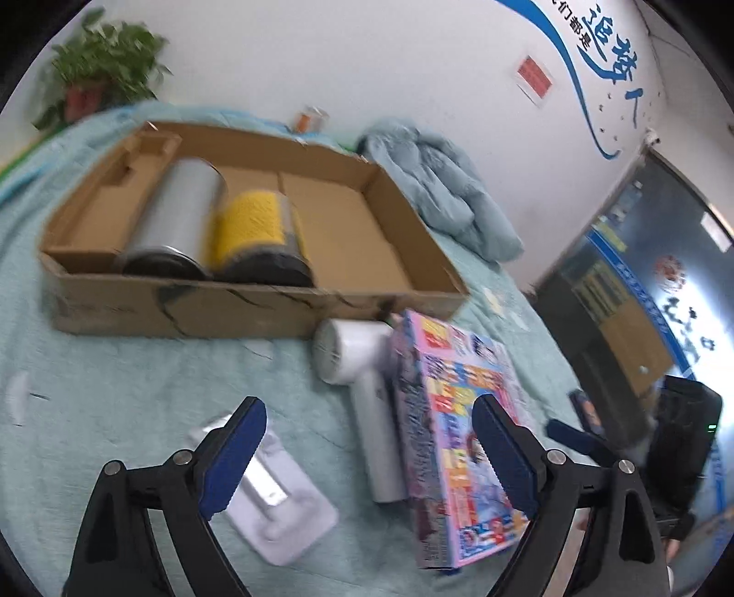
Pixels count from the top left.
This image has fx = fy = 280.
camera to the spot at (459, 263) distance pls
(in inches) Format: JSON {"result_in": 21.9}
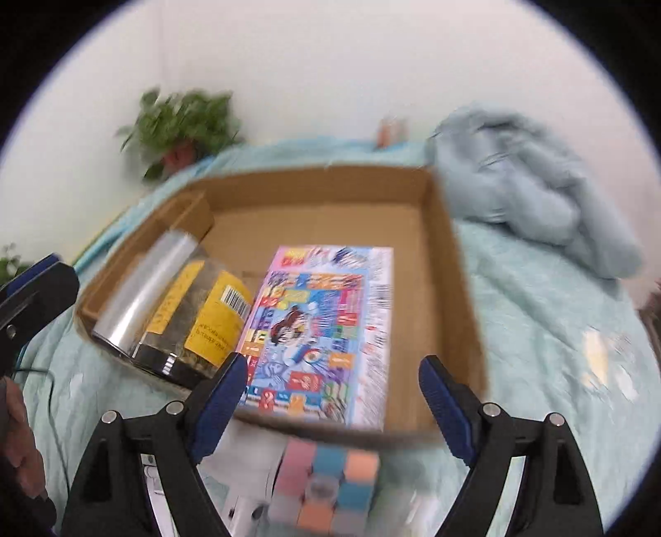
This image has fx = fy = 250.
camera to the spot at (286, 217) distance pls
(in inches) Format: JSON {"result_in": 15.9}
